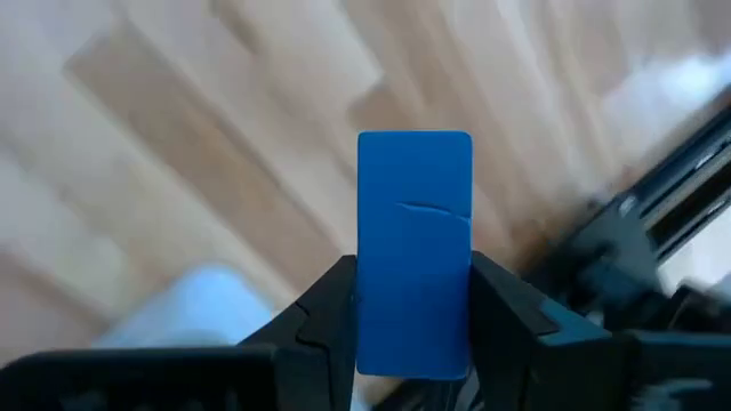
Compute the real length of the blue block near [415, 163].
Answer:
~6.1 cm
open gripper how much for the blue block near [415, 163]?
Answer:
~2.8 cm
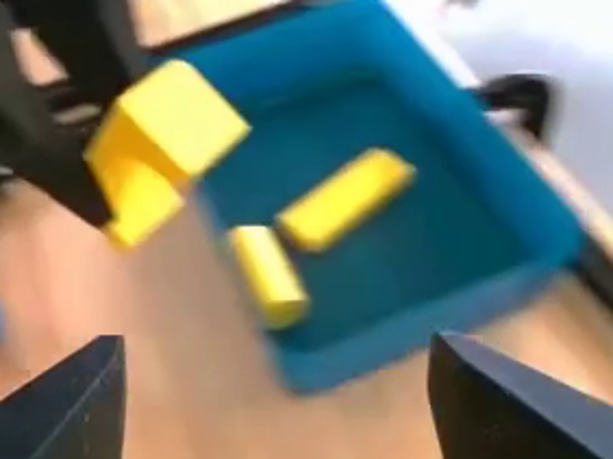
open gripper how much for the small yellow block near [370, 177]?
Answer:
~3.6 cm
